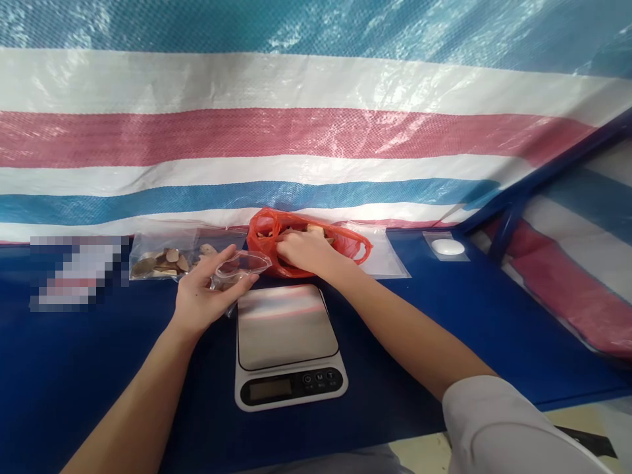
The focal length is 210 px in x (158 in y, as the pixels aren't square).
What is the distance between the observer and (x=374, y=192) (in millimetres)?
414

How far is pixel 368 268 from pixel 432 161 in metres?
0.272

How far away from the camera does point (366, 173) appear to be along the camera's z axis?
351mm

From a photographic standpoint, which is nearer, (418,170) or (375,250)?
(418,170)

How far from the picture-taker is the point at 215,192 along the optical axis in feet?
1.107

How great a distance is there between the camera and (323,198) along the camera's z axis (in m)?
0.387

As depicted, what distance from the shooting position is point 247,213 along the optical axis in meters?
0.404

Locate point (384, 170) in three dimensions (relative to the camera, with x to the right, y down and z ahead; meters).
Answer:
(0.109, -0.143, 0.351)

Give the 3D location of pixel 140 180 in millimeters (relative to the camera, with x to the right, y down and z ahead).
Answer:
(-242, -104, 264)

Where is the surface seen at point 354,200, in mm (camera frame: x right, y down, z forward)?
(72, -95, 417)

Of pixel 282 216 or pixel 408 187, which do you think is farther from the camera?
pixel 408 187

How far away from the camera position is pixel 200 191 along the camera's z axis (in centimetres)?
32.6

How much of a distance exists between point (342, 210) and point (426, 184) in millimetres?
174

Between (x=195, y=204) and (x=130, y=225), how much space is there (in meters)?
0.131

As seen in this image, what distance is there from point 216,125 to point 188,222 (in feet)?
0.802

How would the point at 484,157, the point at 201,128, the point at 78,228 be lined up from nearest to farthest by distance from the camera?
the point at 201,128
the point at 78,228
the point at 484,157

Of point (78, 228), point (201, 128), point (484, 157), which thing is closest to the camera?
point (201, 128)

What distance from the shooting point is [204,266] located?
243 millimetres

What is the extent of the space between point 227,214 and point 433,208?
0.448 m

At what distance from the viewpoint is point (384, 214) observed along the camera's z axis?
50.0 cm

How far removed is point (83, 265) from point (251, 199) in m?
0.316

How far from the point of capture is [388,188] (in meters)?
0.414
